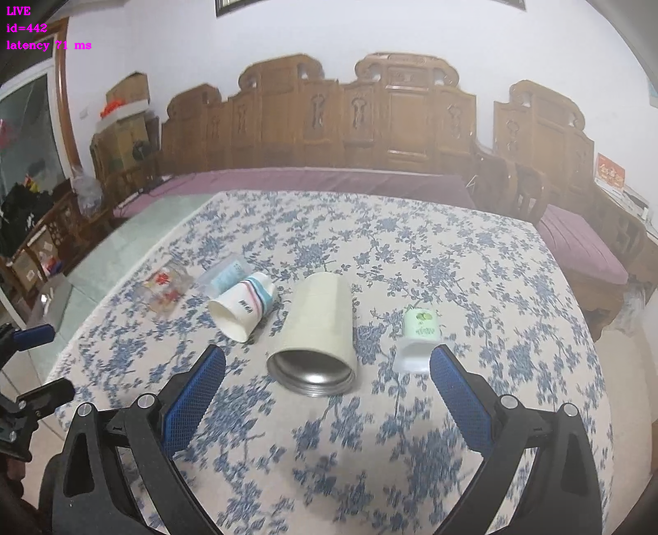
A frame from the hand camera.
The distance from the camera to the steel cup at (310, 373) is 272 mm.
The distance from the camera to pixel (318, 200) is 650 mm.
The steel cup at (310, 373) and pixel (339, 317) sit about 75 mm from each other.
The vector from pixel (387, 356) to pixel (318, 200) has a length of 471 mm.
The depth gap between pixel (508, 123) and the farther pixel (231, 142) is 506 mm.
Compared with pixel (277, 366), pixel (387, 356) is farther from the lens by 43 mm.
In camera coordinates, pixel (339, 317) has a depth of 260 mm.
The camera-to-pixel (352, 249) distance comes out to 476 mm.
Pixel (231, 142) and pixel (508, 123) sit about 1598 mm from each other.
